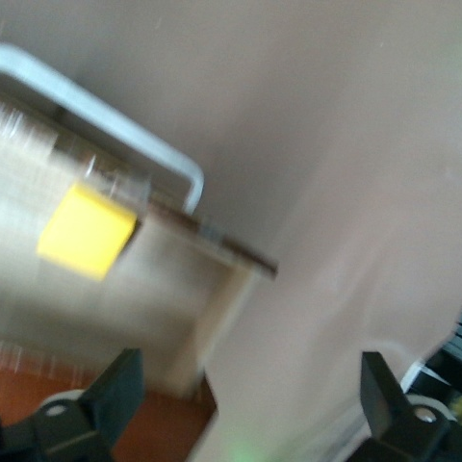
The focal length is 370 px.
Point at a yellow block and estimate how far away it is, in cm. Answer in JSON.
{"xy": [89, 230], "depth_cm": 29.2}
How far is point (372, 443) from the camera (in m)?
0.087
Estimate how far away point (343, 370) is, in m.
0.616
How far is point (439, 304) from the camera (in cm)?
66.2
